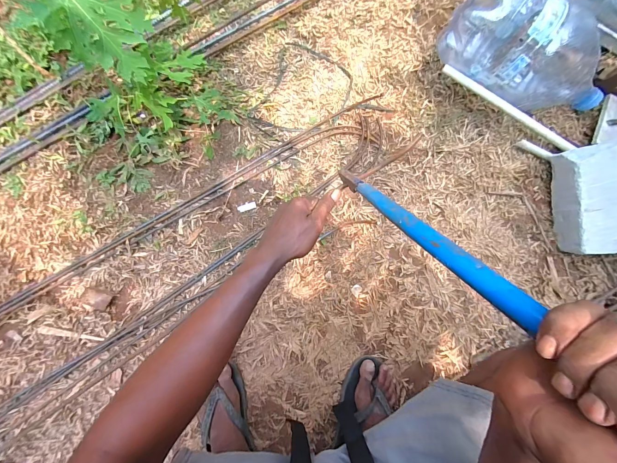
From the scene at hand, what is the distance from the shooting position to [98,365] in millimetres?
657

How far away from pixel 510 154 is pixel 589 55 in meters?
0.273

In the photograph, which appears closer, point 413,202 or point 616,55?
point 413,202

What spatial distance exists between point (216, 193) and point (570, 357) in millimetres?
703

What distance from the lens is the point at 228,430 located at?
55.2 cm

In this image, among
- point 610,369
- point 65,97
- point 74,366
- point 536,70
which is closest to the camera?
point 610,369

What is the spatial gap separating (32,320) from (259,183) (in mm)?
621

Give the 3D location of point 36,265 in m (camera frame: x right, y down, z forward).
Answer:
(-0.650, 0.081, 0.649)

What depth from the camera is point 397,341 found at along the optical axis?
0.652 m

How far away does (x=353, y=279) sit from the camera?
679mm

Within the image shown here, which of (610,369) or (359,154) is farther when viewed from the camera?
(359,154)

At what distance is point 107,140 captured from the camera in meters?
0.697

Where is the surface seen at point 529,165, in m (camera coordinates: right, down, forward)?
(0.612, -0.184, 0.765)

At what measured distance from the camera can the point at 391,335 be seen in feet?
2.148

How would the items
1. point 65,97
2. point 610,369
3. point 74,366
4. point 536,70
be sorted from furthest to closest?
point 536,70 → point 65,97 → point 74,366 → point 610,369

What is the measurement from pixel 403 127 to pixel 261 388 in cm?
79.6

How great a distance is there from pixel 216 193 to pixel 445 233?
61.0 cm

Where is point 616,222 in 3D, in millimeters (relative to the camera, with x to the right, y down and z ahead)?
(704, -20, 636)

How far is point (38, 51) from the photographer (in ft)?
2.487

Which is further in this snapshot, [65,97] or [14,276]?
[65,97]

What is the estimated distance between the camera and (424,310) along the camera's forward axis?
2.202 ft

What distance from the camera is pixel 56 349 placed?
64.4 cm

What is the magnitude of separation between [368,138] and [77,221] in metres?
0.780
